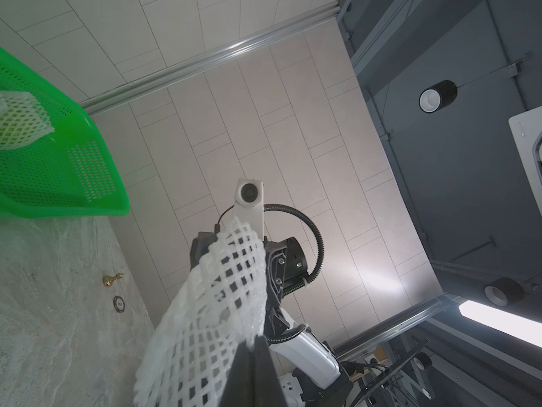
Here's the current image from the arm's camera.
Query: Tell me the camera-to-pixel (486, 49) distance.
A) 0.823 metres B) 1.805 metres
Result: B
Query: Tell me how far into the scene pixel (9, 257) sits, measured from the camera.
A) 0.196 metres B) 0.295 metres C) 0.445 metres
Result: B
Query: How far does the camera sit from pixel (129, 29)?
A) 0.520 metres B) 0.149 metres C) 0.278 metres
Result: A
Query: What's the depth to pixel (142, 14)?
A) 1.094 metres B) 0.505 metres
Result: B
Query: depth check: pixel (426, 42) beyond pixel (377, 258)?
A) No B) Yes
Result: B
